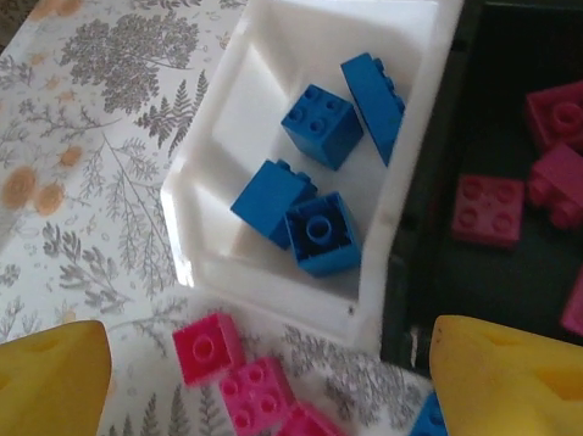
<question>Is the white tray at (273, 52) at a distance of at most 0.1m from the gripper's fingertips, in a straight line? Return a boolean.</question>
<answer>False</answer>
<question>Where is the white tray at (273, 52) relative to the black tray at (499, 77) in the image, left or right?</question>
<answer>left</answer>
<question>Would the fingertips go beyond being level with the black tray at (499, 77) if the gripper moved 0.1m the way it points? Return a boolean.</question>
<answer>False</answer>
